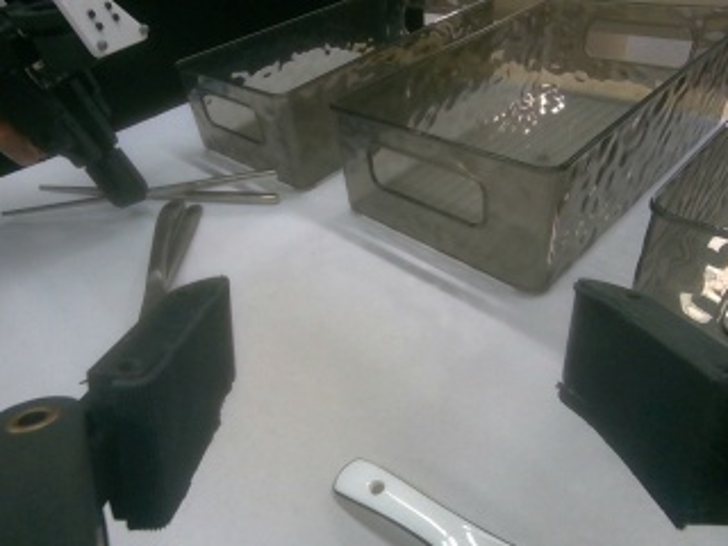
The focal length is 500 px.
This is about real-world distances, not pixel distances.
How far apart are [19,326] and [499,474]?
0.946 ft

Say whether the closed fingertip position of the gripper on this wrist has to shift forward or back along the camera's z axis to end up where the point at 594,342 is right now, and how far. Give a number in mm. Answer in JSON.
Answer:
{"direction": "back", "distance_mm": 22}

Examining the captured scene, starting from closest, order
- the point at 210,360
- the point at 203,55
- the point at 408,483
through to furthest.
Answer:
the point at 210,360 < the point at 408,483 < the point at 203,55

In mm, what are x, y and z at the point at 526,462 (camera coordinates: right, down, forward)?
(64, 75, 197)

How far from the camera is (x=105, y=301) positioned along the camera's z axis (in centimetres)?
30.7

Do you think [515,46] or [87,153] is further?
[515,46]

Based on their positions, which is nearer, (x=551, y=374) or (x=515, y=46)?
(x=551, y=374)

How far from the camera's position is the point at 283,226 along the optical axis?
0.34m

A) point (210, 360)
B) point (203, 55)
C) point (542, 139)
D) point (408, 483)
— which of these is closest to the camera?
point (210, 360)

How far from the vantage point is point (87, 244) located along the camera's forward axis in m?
0.36

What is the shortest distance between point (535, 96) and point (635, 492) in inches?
14.29

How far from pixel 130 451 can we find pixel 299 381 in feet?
0.58

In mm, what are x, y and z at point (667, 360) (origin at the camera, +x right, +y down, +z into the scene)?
(45, 13, 73)

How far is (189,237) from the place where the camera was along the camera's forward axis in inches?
13.65

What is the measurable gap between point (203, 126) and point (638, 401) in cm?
43.0

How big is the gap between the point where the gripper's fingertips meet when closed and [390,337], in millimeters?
145

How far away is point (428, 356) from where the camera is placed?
0.799 ft

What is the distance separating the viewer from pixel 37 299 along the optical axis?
1.039ft

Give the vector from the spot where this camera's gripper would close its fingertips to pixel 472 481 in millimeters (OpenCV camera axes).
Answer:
(36, 75, 81)

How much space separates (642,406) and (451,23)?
0.41 m

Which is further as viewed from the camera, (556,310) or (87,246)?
(87,246)

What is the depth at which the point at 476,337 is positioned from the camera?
0.25 meters

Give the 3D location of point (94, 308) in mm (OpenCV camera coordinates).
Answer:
(-168, 22, 303)

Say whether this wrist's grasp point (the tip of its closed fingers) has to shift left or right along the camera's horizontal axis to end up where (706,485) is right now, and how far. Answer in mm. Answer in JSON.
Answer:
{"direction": "right", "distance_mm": 41}

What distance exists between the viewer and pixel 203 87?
1.296ft

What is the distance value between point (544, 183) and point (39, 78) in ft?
0.99

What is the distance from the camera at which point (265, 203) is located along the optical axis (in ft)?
1.22
